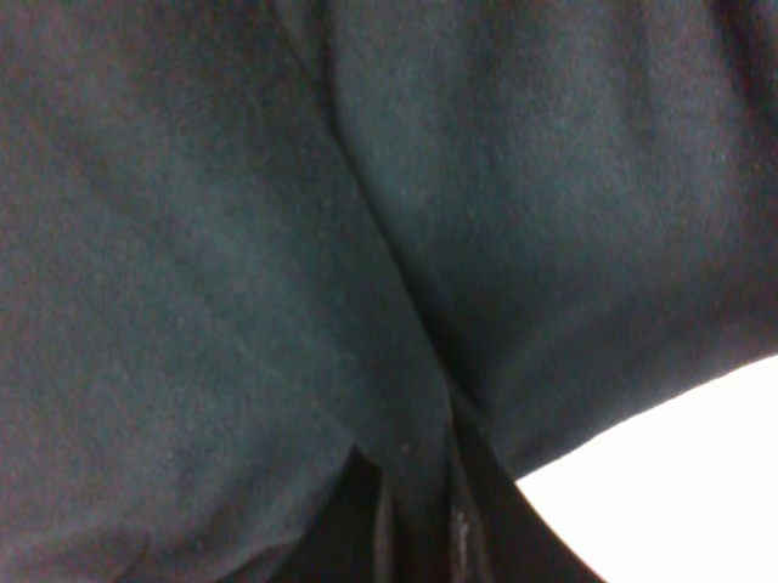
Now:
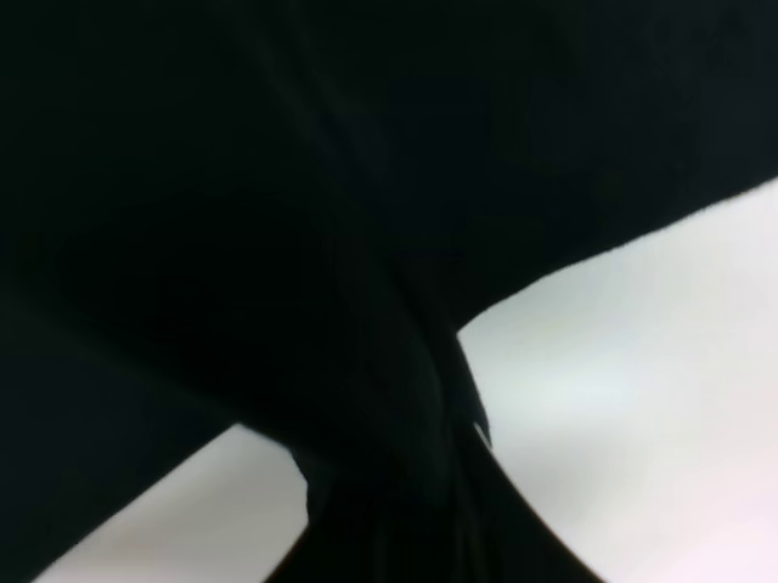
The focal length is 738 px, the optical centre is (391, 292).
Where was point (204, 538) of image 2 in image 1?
out of view
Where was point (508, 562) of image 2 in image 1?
on the gripper
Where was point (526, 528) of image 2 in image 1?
on the gripper
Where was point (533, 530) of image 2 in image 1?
on the gripper
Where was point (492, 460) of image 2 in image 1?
on the gripper
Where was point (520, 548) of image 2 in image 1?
on the gripper
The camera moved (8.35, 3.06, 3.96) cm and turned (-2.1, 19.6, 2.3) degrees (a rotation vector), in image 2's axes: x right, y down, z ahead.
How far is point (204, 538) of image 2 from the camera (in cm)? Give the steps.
In image 1: out of view, so can't triangulate
Depth ≈ 18.0 cm
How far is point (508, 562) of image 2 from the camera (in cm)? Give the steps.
In image 1: it moves with the camera, so can't triangulate
Depth ≈ 8.3 cm
